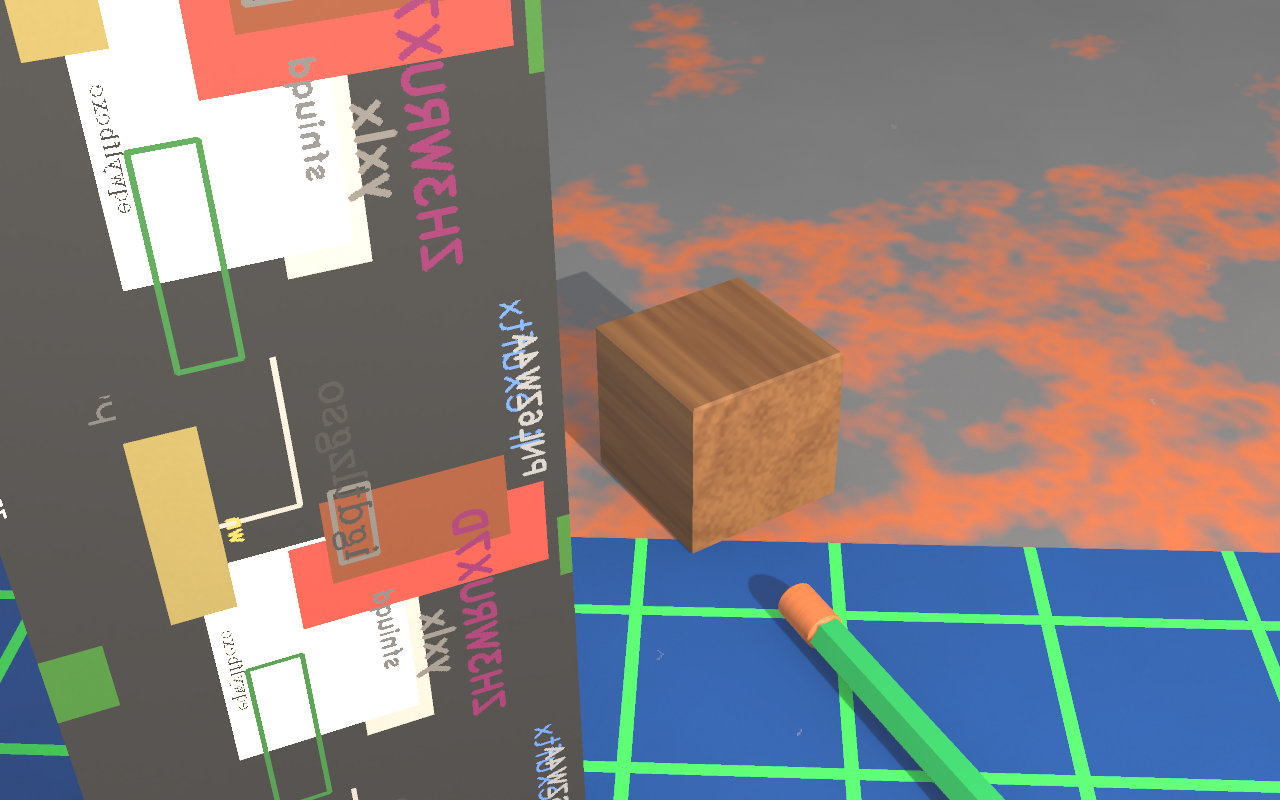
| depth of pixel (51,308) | 16.1 cm. |
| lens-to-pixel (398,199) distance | 17.1 cm. |
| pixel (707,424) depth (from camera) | 32.3 cm. |
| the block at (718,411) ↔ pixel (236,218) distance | 17.1 cm. |
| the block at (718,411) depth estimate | 32.3 cm. |
